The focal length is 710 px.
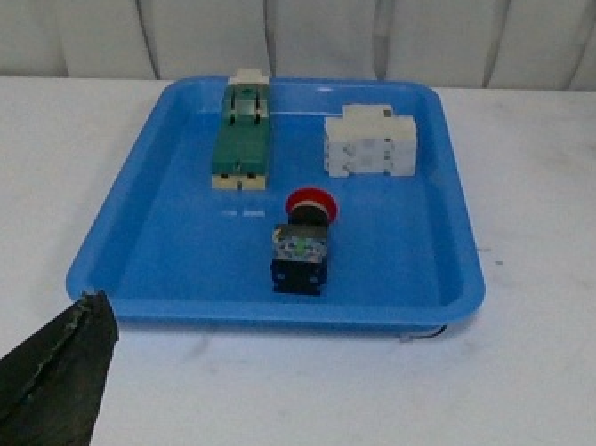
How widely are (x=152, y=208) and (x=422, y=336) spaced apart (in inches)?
9.23

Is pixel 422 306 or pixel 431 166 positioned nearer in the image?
pixel 422 306

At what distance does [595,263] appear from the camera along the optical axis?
508 millimetres

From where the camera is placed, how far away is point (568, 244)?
20.74 inches

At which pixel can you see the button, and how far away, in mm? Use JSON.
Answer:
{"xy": [306, 237], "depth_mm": 481}

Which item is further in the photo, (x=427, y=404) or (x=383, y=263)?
(x=383, y=263)

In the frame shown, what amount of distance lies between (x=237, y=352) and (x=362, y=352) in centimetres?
7.6

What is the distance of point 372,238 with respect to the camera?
53.2cm

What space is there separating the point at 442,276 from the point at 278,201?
0.151 meters

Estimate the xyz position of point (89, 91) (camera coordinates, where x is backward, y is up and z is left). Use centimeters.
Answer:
(-72.8, 13.6, 21.4)

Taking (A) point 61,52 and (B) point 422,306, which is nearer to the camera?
(B) point 422,306

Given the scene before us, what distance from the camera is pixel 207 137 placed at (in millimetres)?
652

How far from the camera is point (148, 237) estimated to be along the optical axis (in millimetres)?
533

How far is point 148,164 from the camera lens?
570mm

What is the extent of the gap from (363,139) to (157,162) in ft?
0.560

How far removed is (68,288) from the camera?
1.454ft

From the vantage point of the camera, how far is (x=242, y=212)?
55.7 centimetres

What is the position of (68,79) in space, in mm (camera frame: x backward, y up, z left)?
(-751, 153, 243)
